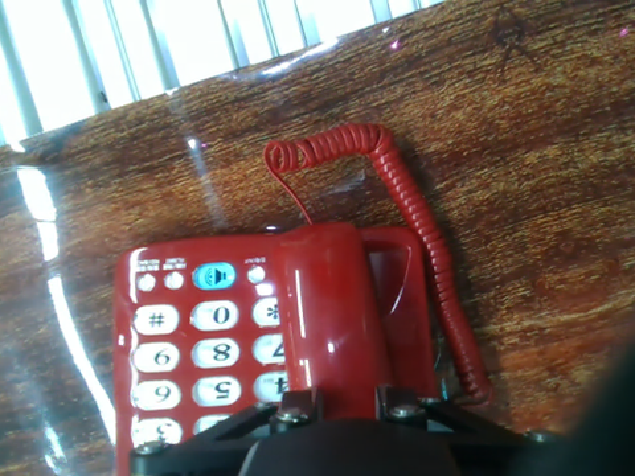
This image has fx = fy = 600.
<question>Give the depth of the point at (39, 102) relative to the camera. In centimeters, please. Digits only.</question>
<answer>33.7</answer>
<question>How far does the slim red handset at (328, 298) lie from the point of view of this shot, in centimeters? Digits only.</question>
<answer>27.4</answer>
<question>Estimate the camera's range to the point at (232, 358). In centimeters, please. Digits only.</question>
<answer>30.2</answer>
<question>I want to know how far the point at (610, 340) is from the slim red handset at (328, 298). In centimeters, please. Digits only.</question>
<answer>16.6</answer>
<question>Depth to the point at (610, 340), please. In centimeters, please. Digits only.</question>
<answer>32.1</answer>
<question>I'd like the distance from the camera to the point at (95, 185). In centimeters, please. Digits only.</question>
<answer>33.8</answer>
<question>Estimate the distance between the camera and the point at (114, 372). In centimeters, please. Digits only.</question>
<answer>31.6</answer>
